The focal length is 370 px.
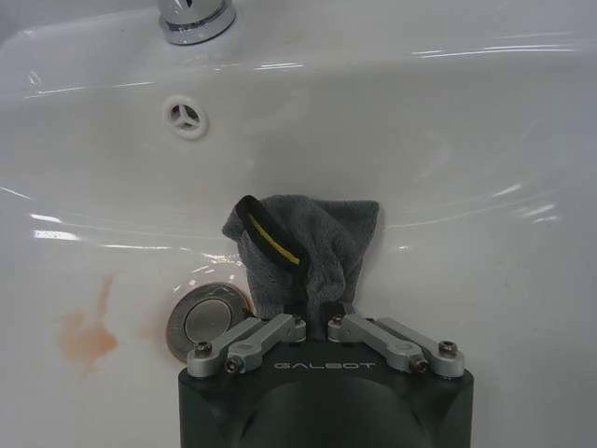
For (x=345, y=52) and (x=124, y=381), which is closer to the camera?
(x=345, y=52)

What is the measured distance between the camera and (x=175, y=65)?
20.8 cm

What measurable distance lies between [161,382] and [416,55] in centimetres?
25.8

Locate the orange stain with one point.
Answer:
(85, 336)

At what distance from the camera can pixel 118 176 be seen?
26.6cm

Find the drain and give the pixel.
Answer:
(206, 316)

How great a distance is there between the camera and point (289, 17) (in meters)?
0.211

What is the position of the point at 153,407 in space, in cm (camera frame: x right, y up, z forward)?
(-9.4, -12.1, 24.3)

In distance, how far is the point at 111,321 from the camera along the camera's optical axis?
0.282 metres

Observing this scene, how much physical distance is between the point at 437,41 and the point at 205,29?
133mm

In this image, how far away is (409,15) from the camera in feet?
0.643

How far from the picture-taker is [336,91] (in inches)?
7.93

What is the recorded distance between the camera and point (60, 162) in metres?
0.264

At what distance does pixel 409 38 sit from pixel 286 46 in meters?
0.064

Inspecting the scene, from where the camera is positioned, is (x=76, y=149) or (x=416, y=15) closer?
(x=416, y=15)

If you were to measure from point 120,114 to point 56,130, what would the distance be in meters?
0.055

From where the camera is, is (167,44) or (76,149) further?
(76,149)

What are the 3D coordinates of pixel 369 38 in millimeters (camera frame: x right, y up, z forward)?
(40, 99, 191)

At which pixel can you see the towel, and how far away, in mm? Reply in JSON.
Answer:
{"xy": [313, 247], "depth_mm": 212}

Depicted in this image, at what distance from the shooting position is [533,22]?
0.572 feet
